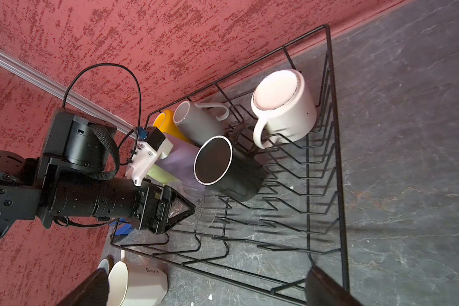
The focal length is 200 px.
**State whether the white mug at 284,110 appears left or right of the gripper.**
Right.

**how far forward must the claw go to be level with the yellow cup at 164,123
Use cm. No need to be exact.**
Approximately 40cm.

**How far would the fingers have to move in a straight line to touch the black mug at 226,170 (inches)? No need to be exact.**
Approximately 8in.

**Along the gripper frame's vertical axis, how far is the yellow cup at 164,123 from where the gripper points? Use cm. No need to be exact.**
5cm down.

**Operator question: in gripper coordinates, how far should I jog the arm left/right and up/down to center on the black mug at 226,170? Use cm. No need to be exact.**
4cm right; 5cm down.

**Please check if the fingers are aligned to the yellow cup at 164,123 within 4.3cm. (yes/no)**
No.

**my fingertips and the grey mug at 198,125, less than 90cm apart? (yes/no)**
Yes.

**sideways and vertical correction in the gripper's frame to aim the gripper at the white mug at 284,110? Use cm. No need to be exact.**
12cm right; 2cm up.

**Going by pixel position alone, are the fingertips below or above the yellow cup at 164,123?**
Below.

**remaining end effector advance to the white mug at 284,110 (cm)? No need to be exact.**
Approximately 23cm.

